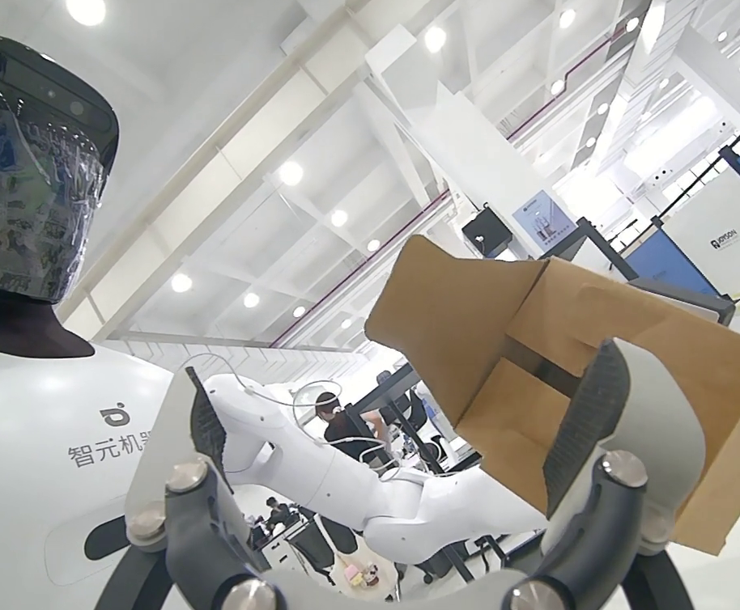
- distance camera pixel (683,415)
[metres] Number only.
= 0.073
- distance camera pixel (444,329)
[metres] Number only.
= 0.142
- distance camera pixel (190,443)
[metres] Number only.
= 0.093
- distance camera pixel (49,551)
[metres] Number only.
= 0.231
- distance camera pixel (332,37)
[metres] Number only.
= 3.768
- distance camera pixel (312,90)
[metres] Number only.
= 3.790
- distance camera pixel (56,366)
[metres] Number only.
= 0.306
- I'm wondering how far pixel (444,329) is from pixel (312,90). [metres] Number only.
= 4.191
